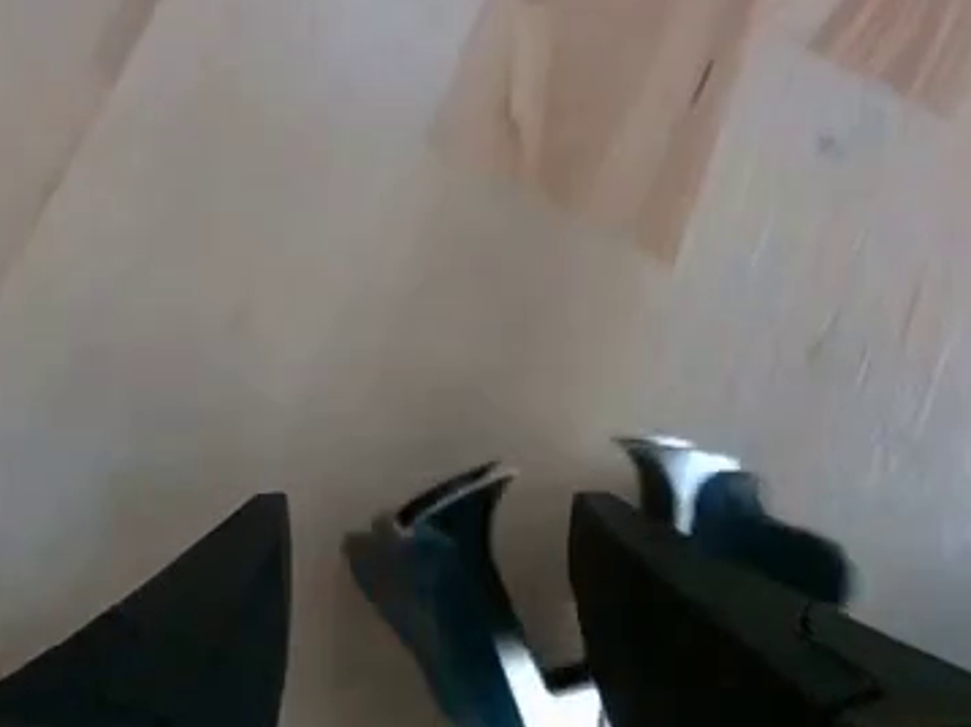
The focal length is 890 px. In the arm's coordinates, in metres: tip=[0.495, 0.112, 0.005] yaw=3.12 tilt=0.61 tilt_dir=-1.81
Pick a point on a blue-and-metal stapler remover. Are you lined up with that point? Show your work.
Blue-and-metal stapler remover: at (519, 682)
Going straight down, the gripper lands at: (451, 541)
Offset right in the picture ~ 0.007 m
Offset up in the picture ~ -0.017 m
Picture right, in the arm's axes = (cos(yaw), sin(yaw)) = (cos(3.12), sin(3.12)) = (-1.000, 0.022)
Picture up, in the arm's axes = (-sin(yaw), cos(yaw)) = (-0.022, -1.000)
Move = offset right * picture right + offset up * picture up = 0.007 * (-1.000, 0.022) + (-0.017) * (-0.022, -1.000) = (-0.007, 0.017) m
Target = tip + move = (0.495, 0.112) + (-0.007, 0.017) = (0.488, 0.129) m
Distance to move = sqrt((-0.007)**2 + 0.017**2) = 0.018 m
Lined up (within 0.02 m)? 0.018 < 0.02, so yes
